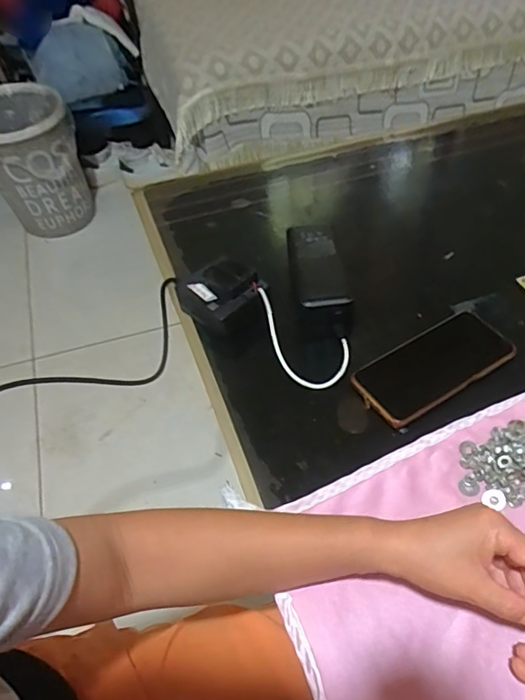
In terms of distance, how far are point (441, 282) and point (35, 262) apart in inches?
41.76

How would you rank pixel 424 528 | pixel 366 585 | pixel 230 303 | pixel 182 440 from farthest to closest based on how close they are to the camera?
pixel 182 440 > pixel 230 303 > pixel 366 585 > pixel 424 528

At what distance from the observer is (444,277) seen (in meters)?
0.583

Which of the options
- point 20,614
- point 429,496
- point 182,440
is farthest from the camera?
point 182,440

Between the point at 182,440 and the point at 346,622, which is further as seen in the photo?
the point at 182,440

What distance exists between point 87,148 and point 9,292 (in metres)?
0.424

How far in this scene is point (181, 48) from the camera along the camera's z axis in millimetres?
1214

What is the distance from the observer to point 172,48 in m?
1.228

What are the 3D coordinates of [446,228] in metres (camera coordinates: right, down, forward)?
(0.233, -0.141, 0.631)

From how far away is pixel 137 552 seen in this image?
0.323 m

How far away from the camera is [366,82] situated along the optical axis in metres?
1.262

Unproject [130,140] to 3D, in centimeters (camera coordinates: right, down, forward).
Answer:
(-31.8, -49.7, 143.6)

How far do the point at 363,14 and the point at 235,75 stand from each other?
0.315 metres

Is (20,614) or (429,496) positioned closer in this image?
(20,614)

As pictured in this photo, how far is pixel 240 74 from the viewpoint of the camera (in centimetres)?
115.0

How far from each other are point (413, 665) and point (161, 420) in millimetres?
775

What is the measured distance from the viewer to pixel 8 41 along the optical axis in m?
1.270

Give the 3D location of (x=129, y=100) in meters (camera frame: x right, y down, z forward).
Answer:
(-0.302, -0.562, 1.376)

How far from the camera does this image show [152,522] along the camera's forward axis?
340mm

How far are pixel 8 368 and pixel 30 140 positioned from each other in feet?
1.532

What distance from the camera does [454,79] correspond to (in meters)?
1.309

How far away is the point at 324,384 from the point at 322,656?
0.830 feet

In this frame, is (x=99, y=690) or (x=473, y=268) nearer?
(x=99, y=690)
